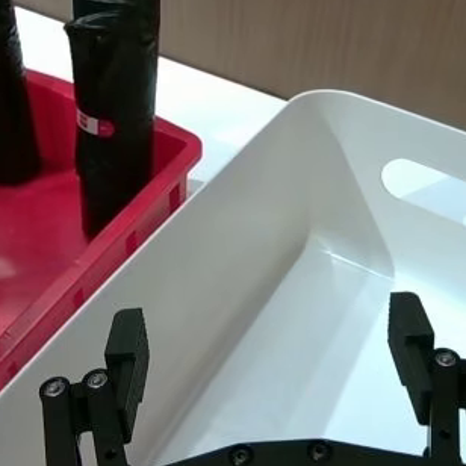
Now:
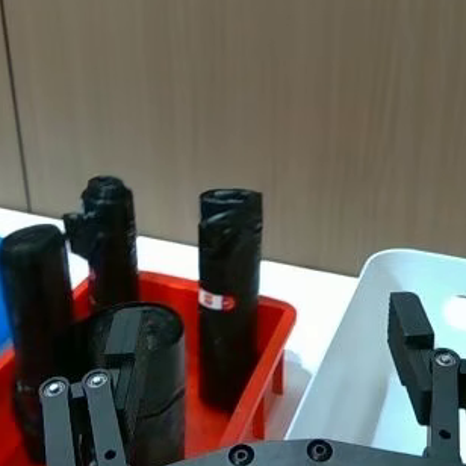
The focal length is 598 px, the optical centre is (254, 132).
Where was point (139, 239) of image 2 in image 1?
hidden
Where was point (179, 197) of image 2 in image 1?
out of view
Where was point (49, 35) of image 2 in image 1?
out of view
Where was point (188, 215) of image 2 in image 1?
hidden
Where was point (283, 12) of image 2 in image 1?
out of view
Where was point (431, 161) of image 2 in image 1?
out of view
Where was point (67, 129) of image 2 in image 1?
out of view
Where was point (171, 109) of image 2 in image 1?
out of view
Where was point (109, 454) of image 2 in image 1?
on the gripper
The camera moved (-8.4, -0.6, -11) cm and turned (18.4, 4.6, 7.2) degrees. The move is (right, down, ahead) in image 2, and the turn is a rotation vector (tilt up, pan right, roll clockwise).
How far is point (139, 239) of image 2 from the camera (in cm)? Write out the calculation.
In image 1: hidden, so can't triangulate
Depth ≈ 69.7 cm
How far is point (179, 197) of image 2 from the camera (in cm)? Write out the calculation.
In image 1: out of view, so can't triangulate
Depth ≈ 66.9 cm
